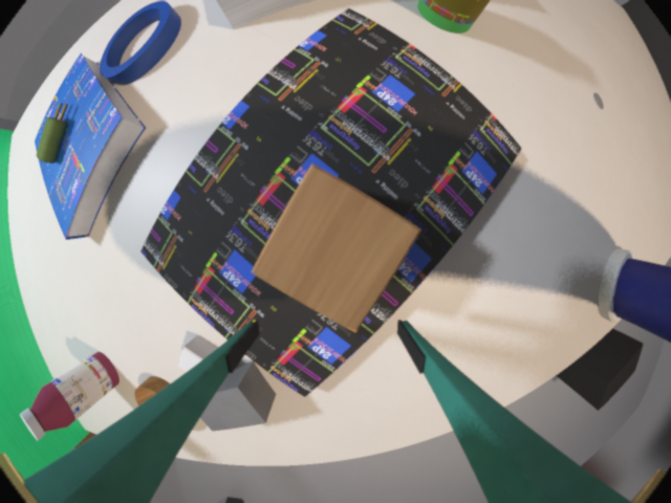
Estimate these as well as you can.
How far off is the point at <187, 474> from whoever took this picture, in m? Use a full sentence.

The estimated depth of the point at <187, 474> from the camera is 1.224 m.

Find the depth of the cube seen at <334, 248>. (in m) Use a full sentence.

The distance from the camera to the cube seen at <334, 248> is 0.096 m.

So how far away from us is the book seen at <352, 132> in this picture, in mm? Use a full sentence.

The camera sees the book seen at <352, 132> at a depth of 138 mm.

